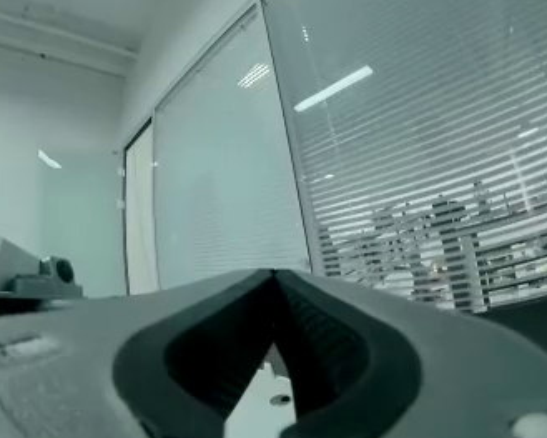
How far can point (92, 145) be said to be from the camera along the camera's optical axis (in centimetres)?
210.7

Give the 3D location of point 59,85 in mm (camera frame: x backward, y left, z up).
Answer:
(-1850, 2251, 1199)

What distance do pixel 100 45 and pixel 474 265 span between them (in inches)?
123.89

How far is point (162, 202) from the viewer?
5.187ft

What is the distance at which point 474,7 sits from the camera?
38.1 centimetres

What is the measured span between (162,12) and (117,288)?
8.603ft

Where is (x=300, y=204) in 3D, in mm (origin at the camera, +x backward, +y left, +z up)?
(-843, -89, 48)

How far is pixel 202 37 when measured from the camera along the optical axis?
120.0 centimetres

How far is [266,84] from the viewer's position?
2.996ft

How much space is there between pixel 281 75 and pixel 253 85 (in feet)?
0.533

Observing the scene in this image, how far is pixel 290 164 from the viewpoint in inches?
33.89

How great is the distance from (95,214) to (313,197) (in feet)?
7.264

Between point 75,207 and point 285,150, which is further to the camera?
point 75,207

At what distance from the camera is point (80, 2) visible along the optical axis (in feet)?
4.614

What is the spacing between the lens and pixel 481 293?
0.506m

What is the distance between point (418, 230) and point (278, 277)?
0.614 m

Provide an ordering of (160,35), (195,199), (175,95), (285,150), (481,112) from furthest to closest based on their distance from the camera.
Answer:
(160,35) > (175,95) > (195,199) > (285,150) > (481,112)

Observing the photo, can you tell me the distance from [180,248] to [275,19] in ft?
4.247

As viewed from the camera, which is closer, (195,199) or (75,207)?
(195,199)

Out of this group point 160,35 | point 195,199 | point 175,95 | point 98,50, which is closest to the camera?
point 195,199

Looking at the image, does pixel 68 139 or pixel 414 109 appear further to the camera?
pixel 68 139

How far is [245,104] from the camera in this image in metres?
1.010

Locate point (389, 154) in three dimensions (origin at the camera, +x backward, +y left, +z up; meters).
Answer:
(-0.630, -0.320, 0.164)
